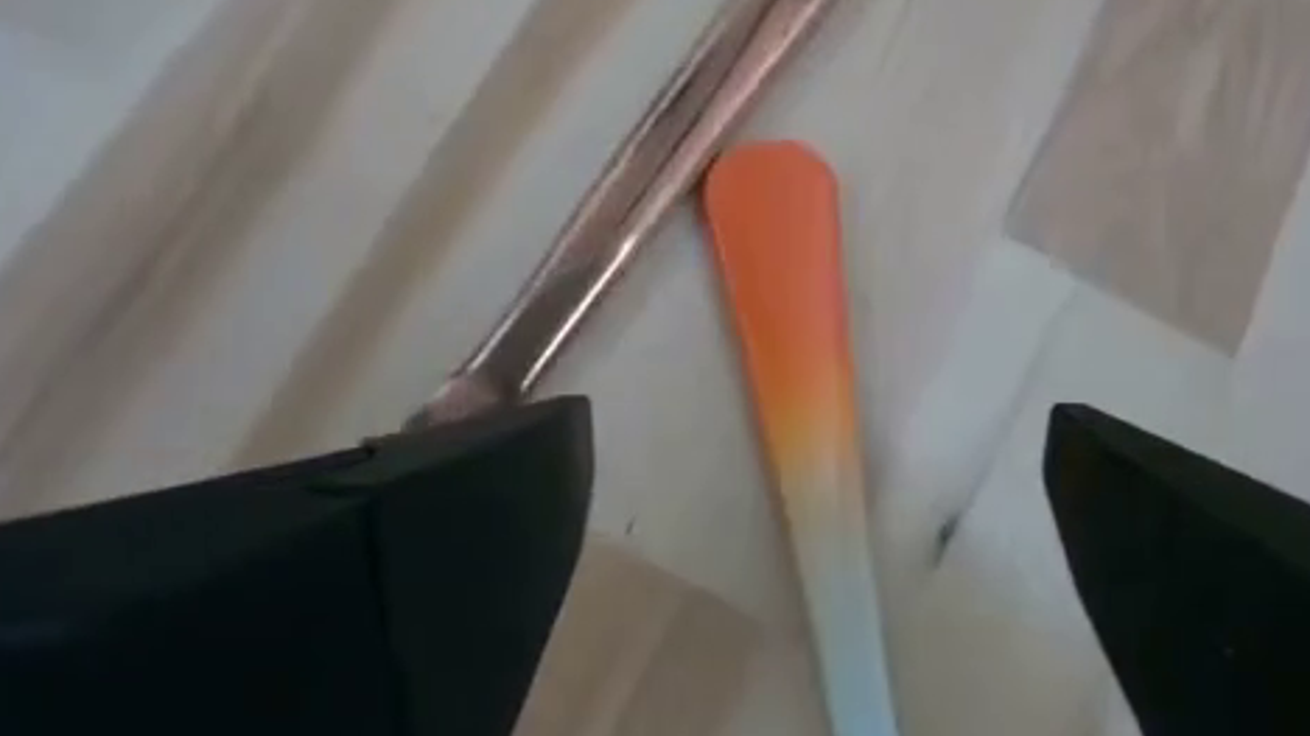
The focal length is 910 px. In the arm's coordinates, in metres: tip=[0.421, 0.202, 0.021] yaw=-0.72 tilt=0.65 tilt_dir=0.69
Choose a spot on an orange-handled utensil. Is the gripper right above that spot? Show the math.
Orange-handled utensil: at (782, 348)
Spot straight below the gripper: (784, 463)
Offset right in the image: about 0.000 m
Offset up in the image: about 0.017 m
Image right, in the arm's axes = (cos(yaw), sin(yaw)) = (cos(-0.72), sin(-0.72)) = (0.752, -0.659)
Image up, in the arm's axes = (-sin(yaw), cos(yaw)) = (0.659, 0.752)
Move = offset right * image right + offset up * image up = 0.000 * (0.752, -0.659) + 0.017 * (0.659, 0.752) = (0.011, 0.013) m
Target = tip + move = (0.421, 0.202) + (0.011, 0.013) = (0.432, 0.215) m
Distance to move = sqrt(0.011^2 + 0.013^2) = 0.017 m
Lined up (within 0.02 m)? 0.017 < 0.02, so yes
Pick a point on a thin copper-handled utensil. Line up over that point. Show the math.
Thin copper-handled utensil: at (667, 132)
Spot straight below the gripper: (784, 463)
Offset right in the image: about -0.019 m
Offset up in the image: about 0.054 m
Image right, in the arm's axes = (cos(yaw), sin(yaw)) = (cos(-0.72), sin(-0.72)) = (0.752, -0.659)
Image up, in the arm's axes = (-sin(yaw), cos(yaw)) = (0.659, 0.752)
Move = offset right * image right + offset up * image up = -0.019 * (0.752, -0.659) + 0.054 * (0.659, 0.752) = (0.021, 0.053) m
Target = tip + move = (0.421, 0.202) + (0.021, 0.053) = (0.442, 0.255) m
Distance to move = sqrt(0.021^2 + 0.053^2) = 0.057 m
Lined up before moving (within 0.02 m)? 0.057 >= 0.02, so no
